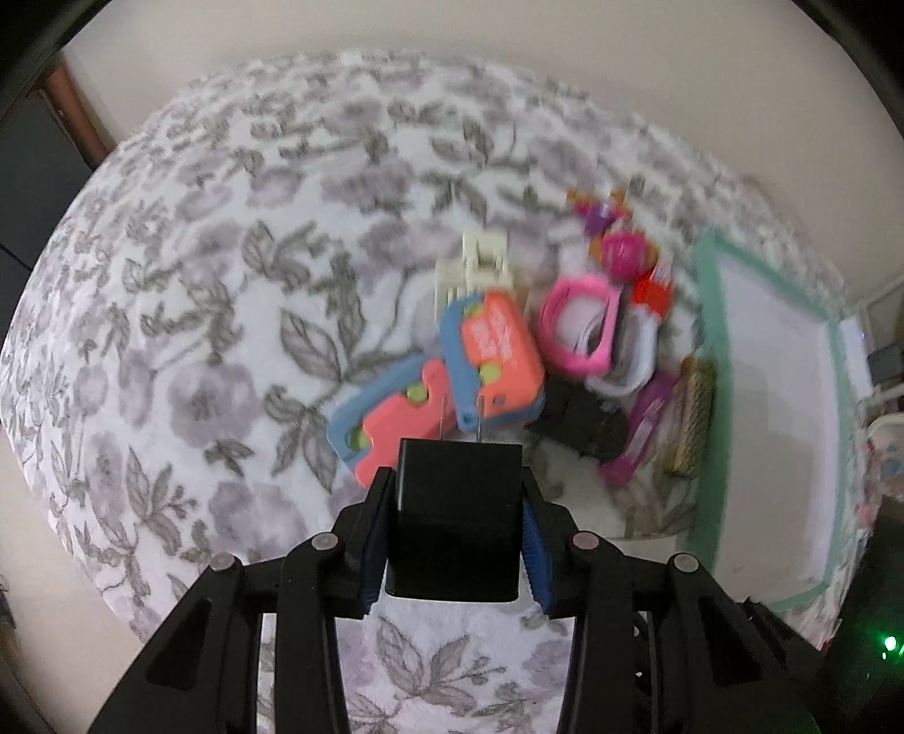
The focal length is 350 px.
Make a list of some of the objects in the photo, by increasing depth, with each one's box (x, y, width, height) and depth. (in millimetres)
1. black plastic part: [386, 439, 135, 163]; 92 mm
2. orange and blue toy: [440, 291, 105, 141]; 154 mm
3. black plastic part: [527, 375, 101, 87]; 170 mm
4. pink plastic ring: [535, 274, 85, 104]; 170 mm
5. orange and blue toy: [326, 355, 129, 132]; 173 mm
6. gold cylindrical object: [663, 355, 54, 124]; 176 mm
7. pink toy figure: [589, 230, 68, 53]; 184 mm
8. white plastic toy: [586, 253, 86, 146]; 185 mm
9. purple plastic clip: [599, 370, 80, 117]; 186 mm

